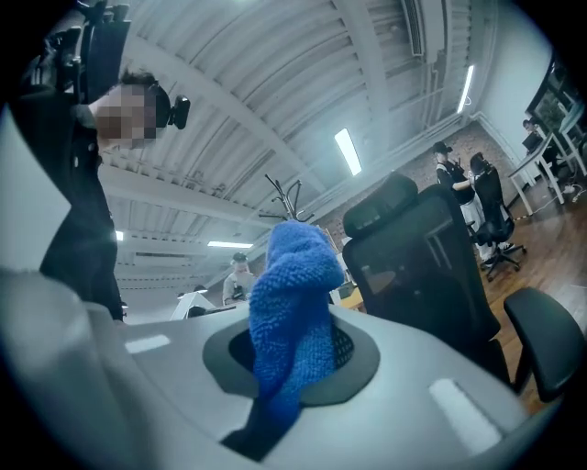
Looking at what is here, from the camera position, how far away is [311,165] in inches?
97.72

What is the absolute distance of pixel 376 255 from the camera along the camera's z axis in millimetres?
512

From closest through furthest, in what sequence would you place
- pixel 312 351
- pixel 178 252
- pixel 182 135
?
pixel 312 351, pixel 182 135, pixel 178 252

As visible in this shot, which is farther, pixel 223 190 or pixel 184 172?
pixel 223 190

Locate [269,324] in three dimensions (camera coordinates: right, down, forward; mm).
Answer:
(-13, 47, 62)

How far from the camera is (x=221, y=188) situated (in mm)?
2232

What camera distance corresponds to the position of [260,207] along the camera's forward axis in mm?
3150

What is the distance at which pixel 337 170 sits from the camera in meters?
2.741

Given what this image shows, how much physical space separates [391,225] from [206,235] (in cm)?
383.2

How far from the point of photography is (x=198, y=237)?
10.314ft

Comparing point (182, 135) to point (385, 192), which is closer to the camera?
point (385, 192)

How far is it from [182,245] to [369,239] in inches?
163.76

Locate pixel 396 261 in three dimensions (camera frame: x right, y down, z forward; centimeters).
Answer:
(37.1, 10.5, 43.9)

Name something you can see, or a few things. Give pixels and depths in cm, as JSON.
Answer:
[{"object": "cloth", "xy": [293, 303], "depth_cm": 6.7}]

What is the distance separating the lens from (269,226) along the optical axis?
3.624 m

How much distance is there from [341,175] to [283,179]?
1.336 meters

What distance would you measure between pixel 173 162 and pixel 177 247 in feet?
8.347

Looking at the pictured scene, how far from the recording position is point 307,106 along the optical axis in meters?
1.496
